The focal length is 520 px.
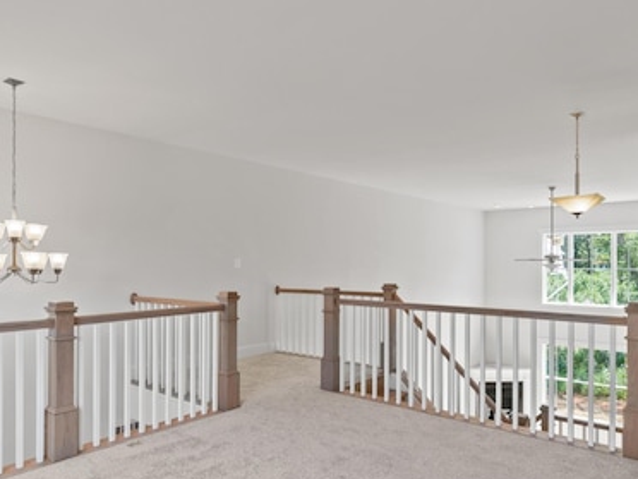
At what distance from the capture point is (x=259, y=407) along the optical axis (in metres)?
4.25

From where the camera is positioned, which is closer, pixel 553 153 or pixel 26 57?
pixel 26 57

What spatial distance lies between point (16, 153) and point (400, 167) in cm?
463

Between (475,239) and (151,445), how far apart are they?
32.8ft

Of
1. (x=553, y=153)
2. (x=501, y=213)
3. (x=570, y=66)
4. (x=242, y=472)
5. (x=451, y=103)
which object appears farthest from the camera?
(x=501, y=213)

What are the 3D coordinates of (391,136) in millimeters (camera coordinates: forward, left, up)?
(5492, -742, 1059)

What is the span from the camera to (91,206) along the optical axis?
498 cm

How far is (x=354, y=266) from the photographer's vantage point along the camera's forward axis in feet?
27.6

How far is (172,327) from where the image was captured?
13.5 feet

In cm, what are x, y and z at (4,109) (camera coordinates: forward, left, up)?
(438, 273, 113)

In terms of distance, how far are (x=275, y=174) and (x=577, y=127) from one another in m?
3.63

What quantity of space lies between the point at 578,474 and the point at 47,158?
15.8 ft

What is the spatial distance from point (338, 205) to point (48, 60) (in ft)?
17.3

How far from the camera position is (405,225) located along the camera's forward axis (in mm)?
9740

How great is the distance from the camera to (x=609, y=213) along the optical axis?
1059 centimetres

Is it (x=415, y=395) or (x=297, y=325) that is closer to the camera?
(x=415, y=395)

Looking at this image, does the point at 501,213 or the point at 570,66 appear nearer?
the point at 570,66

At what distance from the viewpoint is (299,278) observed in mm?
7321

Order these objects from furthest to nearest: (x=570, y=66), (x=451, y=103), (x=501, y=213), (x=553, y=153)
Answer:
(x=501, y=213)
(x=553, y=153)
(x=451, y=103)
(x=570, y=66)

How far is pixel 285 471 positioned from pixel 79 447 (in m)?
1.35

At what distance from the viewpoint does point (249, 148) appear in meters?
5.96

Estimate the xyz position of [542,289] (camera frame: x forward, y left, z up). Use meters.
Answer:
(11.39, -4.77, -1.09)

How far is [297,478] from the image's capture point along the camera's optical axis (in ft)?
9.38
